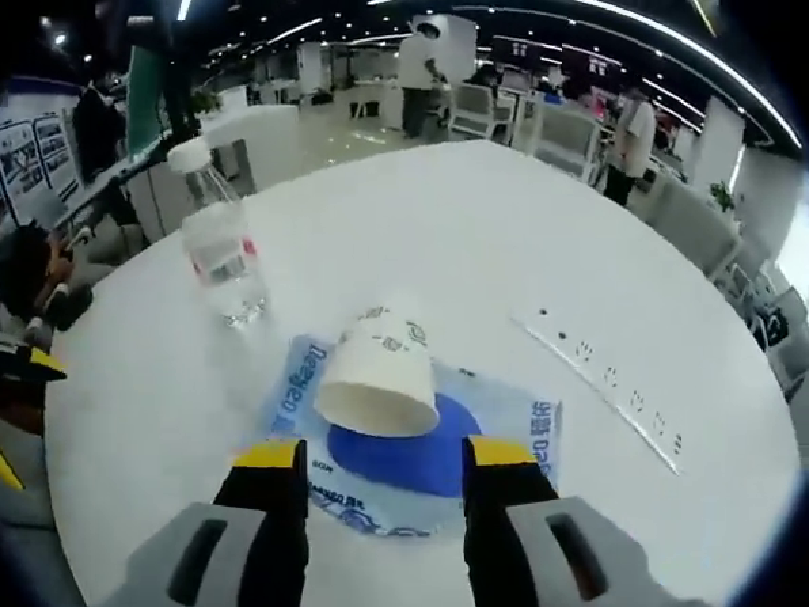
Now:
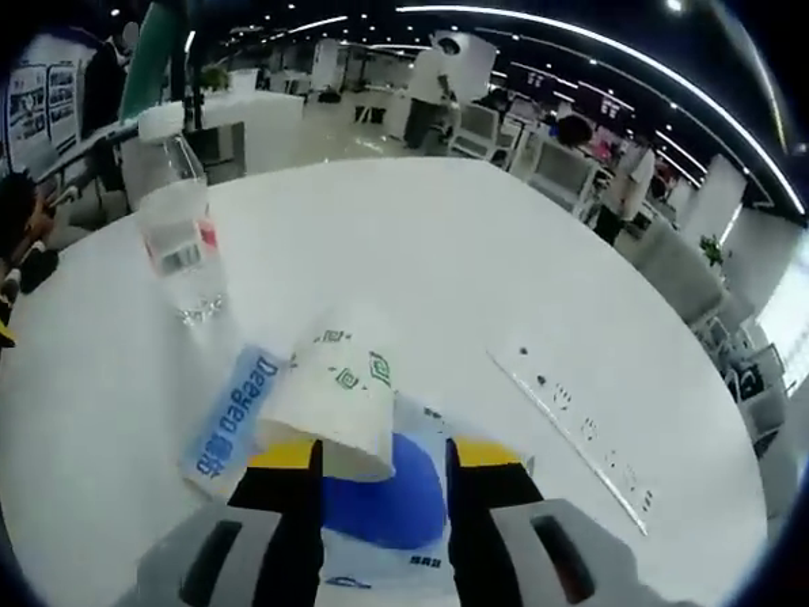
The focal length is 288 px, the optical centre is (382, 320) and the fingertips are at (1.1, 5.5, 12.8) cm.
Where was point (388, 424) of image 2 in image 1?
[429, 384]
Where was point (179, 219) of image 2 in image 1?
[223, 235]
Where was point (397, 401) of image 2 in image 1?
[434, 365]
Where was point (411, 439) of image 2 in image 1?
[450, 396]
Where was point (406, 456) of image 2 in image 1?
[446, 412]
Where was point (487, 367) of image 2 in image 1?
[512, 328]
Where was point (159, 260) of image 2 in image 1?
[207, 273]
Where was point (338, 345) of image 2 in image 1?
[379, 320]
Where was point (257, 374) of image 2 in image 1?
[309, 358]
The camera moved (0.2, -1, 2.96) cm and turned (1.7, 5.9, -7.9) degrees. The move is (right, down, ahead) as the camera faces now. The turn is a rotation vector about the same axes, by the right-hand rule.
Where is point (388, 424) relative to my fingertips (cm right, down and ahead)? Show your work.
Match in image 1: (429, 384)
Lens distortion: too large to triangulate
Depth ≈ 12.8 cm
Right of the camera ≈ 0.3 cm
Down from the camera ≈ 4.9 cm
Offset = (right, down, depth) - fingertips = (0.3, 4.9, 12.8) - (1.1, 5.5, 12.8) = (-0.8, -0.6, 0.0) cm
Would the fingertips close on that exact spot? yes
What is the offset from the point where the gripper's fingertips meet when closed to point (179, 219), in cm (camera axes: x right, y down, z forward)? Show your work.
Match in image 1: (223, 235)
Lens distortion: too large to triangulate
Depth ≈ 14.0 cm
Right of the camera ≈ -12.8 cm
Down from the camera ≈ -6.4 cm
Offset = (right, down, depth) - fingertips = (-12.8, -6.4, 14.0) - (1.1, 5.5, 12.8) = (-13.9, -11.9, 1.2) cm
Would the fingertips close on that exact spot? no
